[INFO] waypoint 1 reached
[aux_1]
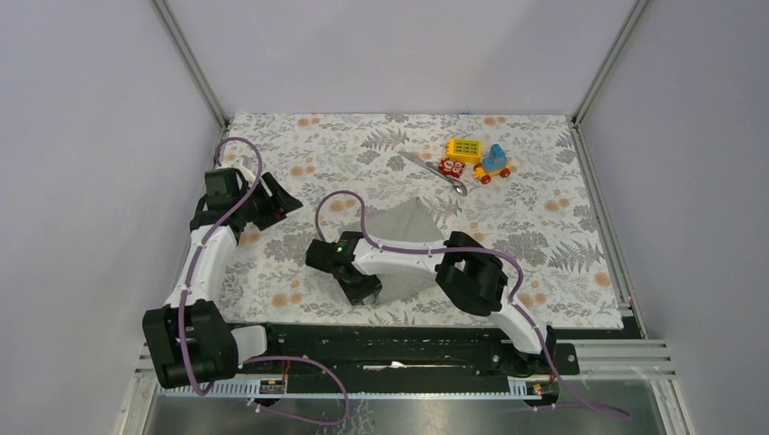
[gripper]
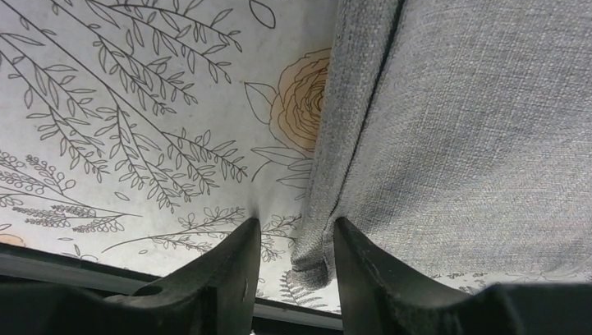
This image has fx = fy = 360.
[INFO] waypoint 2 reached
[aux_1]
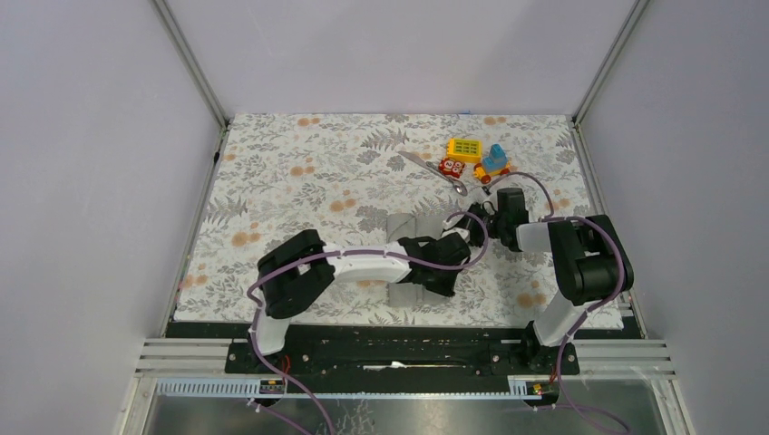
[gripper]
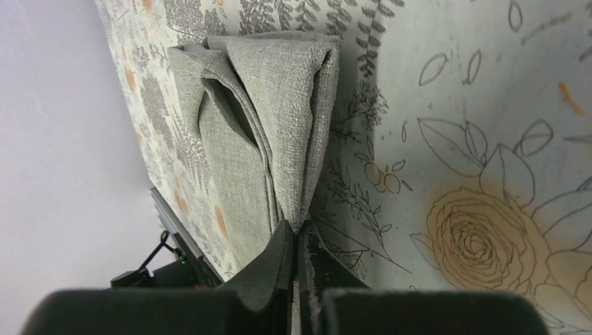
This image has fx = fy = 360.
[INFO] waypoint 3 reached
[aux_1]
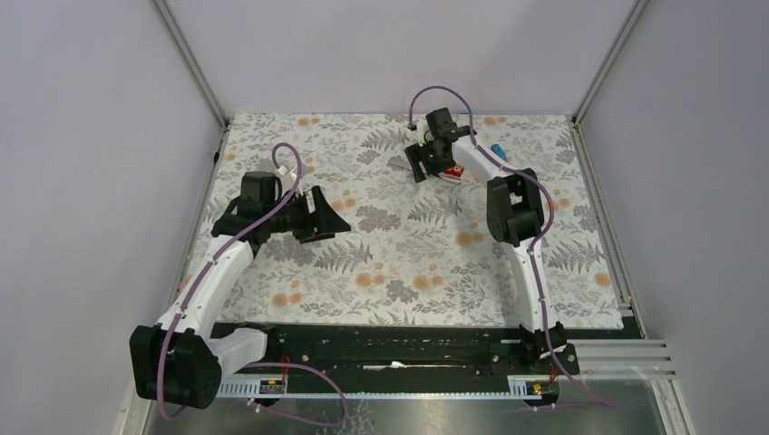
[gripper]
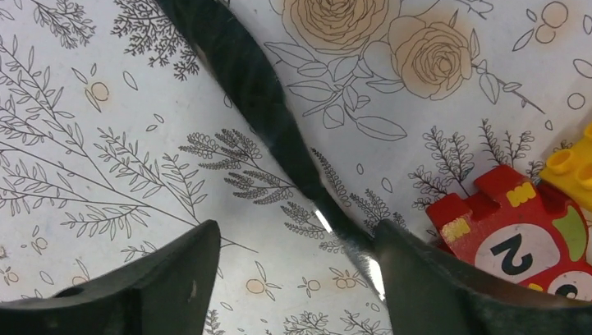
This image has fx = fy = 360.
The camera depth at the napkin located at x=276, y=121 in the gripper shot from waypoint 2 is 13.6 centimetres.
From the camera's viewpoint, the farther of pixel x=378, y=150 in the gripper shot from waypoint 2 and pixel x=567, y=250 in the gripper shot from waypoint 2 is pixel x=378, y=150 in the gripper shot from waypoint 2.
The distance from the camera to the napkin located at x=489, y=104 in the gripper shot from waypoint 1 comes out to 11.6 centimetres.
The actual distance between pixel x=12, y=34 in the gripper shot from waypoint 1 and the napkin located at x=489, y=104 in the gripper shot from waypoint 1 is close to 14.0 centimetres.
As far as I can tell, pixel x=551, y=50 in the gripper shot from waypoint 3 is 12.6 centimetres from the camera.
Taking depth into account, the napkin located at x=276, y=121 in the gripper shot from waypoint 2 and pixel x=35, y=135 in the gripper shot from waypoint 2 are 73.7 centimetres apart.
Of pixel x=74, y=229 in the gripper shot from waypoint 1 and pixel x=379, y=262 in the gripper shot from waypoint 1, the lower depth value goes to pixel x=379, y=262 in the gripper shot from waypoint 1.
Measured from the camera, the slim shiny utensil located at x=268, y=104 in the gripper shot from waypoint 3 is 13.8 centimetres away.
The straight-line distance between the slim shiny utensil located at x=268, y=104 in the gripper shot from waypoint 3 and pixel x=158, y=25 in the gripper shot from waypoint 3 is 5.0 centimetres.
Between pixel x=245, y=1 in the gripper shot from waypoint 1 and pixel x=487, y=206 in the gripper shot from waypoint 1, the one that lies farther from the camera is pixel x=487, y=206 in the gripper shot from waypoint 1.
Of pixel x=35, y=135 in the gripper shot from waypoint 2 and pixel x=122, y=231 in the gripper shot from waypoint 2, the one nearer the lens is pixel x=35, y=135 in the gripper shot from waypoint 2.
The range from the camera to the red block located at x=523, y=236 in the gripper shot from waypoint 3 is 12.9 centimetres.
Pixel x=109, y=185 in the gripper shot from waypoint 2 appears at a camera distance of 78.2 centimetres.
